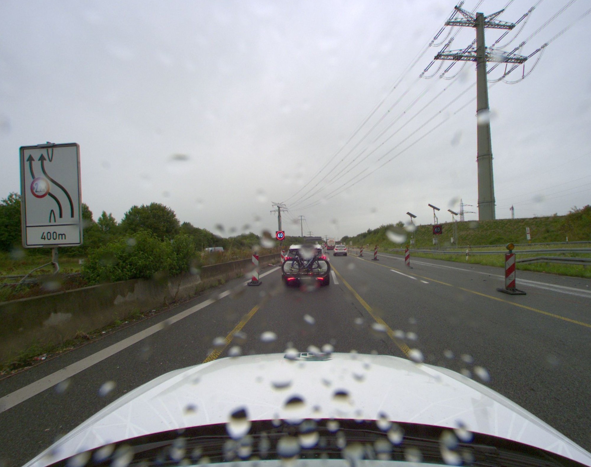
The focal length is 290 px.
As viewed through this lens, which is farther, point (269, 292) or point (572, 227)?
point (572, 227)

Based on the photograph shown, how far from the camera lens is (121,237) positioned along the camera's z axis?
8068mm

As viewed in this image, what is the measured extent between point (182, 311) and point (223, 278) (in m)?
4.94

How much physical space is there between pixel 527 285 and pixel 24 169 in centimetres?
1435

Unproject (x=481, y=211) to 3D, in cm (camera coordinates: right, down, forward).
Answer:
(4800, -564, 7317)

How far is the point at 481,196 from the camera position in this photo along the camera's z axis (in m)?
73.3

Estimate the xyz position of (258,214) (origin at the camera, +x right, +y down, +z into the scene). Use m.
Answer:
(-1.47, -0.73, 11.58)

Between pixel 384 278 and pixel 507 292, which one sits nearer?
pixel 507 292

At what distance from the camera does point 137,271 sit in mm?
6767

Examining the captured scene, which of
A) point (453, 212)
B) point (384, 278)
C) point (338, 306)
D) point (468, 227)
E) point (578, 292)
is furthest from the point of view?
point (468, 227)

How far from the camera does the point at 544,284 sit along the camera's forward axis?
31.7 feet

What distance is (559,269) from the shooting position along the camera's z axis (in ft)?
43.0

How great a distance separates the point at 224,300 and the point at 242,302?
2.44 ft

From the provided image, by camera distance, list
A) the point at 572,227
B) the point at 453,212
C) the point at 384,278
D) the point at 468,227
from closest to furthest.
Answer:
the point at 384,278 < the point at 453,212 < the point at 572,227 < the point at 468,227

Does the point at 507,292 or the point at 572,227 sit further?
the point at 572,227

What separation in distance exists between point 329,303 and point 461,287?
5.12m

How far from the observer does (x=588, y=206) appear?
47.1 m

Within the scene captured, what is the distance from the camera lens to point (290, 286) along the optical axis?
9.58 metres

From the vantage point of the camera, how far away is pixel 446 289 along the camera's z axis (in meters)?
9.11

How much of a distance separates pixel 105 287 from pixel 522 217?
228ft

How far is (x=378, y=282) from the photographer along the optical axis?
1127 centimetres

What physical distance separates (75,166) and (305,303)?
22.6ft

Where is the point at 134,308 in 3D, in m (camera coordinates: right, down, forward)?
(-3.47, 1.61, 6.27)
